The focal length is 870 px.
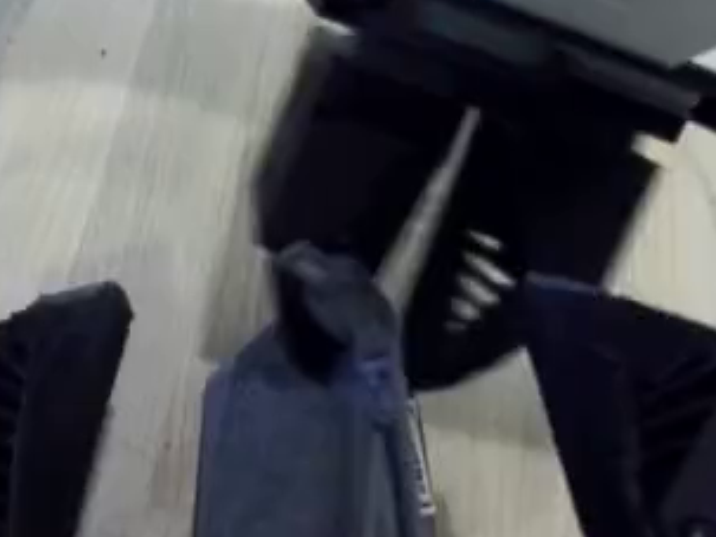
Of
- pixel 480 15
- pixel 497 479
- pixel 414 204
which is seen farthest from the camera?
pixel 497 479

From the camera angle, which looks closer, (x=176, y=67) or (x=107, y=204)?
(x=107, y=204)

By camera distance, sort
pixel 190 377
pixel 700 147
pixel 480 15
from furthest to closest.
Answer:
1. pixel 700 147
2. pixel 190 377
3. pixel 480 15

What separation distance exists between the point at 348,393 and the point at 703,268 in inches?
8.88

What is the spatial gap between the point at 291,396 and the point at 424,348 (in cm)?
4.4

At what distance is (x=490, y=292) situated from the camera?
229 mm

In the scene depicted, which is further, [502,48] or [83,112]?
[83,112]

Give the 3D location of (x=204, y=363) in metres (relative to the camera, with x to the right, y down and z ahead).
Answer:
(-0.056, 0.034, 0.311)

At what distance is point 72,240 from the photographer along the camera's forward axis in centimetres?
30.9

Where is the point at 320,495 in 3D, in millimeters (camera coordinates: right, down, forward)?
(-11, 62, 237)

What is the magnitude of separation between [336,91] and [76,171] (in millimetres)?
152

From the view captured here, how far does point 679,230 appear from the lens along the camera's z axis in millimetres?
400

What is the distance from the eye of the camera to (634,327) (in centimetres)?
16.0

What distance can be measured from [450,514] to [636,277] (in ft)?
0.45

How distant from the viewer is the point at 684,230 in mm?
400

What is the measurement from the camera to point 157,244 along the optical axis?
31.9 cm

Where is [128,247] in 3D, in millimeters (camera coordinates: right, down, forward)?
(-85, -8, 315)

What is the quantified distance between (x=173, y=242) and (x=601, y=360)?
0.20 m

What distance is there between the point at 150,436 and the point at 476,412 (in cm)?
12.5

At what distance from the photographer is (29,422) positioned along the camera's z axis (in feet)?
0.46

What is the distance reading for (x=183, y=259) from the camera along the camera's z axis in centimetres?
32.1

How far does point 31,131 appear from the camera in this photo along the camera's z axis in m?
0.32

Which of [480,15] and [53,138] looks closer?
[480,15]
